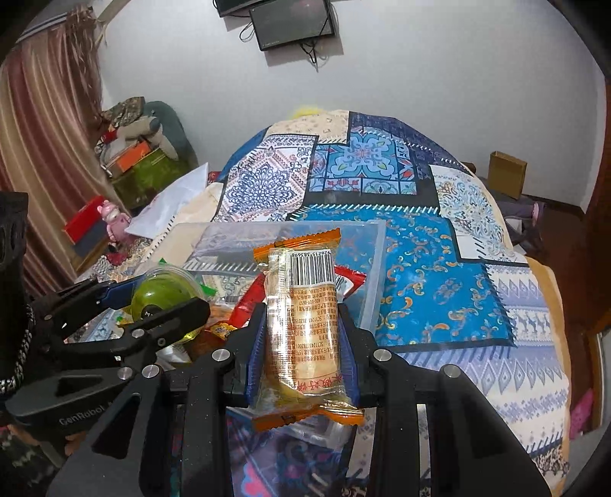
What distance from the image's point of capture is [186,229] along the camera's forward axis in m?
0.421

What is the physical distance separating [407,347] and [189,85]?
171.7cm

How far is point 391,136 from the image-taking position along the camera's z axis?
0.442 meters

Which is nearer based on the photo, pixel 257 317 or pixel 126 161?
pixel 257 317

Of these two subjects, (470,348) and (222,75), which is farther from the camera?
(222,75)

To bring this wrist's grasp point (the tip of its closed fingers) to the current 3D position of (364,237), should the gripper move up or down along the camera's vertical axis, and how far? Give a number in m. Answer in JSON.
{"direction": "up", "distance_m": 0.050}

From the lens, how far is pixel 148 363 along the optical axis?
8.4 cm

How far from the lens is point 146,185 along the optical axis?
1253 mm

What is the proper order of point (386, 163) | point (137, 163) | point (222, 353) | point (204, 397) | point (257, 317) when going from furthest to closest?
point (137, 163) > point (386, 163) > point (257, 317) > point (222, 353) > point (204, 397)

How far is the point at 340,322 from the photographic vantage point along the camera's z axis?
0.101 m

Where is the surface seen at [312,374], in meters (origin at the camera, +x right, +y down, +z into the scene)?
(0.006, 0.052, 0.092)

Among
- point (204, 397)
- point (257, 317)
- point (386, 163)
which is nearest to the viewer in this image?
point (204, 397)

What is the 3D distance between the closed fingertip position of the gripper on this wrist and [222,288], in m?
0.175

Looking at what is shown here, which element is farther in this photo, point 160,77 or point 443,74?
point 160,77

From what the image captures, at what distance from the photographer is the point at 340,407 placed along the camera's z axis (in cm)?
9.1

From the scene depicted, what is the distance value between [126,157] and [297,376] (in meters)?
1.631

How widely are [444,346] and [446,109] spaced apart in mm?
1280

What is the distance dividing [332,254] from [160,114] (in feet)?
5.726

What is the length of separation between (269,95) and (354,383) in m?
1.423

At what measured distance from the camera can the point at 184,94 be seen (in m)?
1.181

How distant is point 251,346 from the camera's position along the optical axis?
0.276ft

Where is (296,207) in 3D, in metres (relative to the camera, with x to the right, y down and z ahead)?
(-0.005, -0.079, 0.395)

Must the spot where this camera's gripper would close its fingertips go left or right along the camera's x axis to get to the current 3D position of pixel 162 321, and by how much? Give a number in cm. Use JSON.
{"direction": "left", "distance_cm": 7.4}

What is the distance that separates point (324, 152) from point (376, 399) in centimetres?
43.8

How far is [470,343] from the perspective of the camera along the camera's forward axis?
148 mm

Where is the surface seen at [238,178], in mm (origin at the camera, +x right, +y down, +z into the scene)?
(-123, -153, 454)

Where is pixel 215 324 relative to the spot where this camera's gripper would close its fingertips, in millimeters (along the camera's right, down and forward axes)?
(-66, 18, 42)
